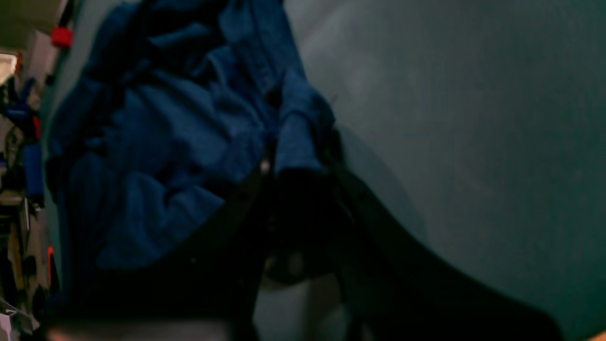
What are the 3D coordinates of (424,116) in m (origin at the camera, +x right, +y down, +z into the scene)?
(0.049, -0.022, 0.106)

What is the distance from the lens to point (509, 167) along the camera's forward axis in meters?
0.089

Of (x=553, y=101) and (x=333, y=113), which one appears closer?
(x=553, y=101)

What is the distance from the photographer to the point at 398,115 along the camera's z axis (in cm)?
11.3

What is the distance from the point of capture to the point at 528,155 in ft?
0.283

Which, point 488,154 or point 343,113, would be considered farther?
point 343,113

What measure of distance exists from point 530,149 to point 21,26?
90.1 centimetres

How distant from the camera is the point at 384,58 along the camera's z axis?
0.387ft

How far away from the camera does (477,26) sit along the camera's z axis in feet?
0.320

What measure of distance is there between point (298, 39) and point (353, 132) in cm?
6.2

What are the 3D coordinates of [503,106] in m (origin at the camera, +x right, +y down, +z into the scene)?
(0.070, -0.023, 0.091)

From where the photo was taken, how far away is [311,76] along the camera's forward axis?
14.1 centimetres

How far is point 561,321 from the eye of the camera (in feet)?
0.260

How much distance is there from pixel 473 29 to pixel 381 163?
6.2 cm

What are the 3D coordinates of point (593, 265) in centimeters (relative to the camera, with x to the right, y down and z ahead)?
(8.7, 2.8, 7.6)

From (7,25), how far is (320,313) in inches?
34.05

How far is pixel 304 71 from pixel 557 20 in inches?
3.92

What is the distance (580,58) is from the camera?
0.080 metres

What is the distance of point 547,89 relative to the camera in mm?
84
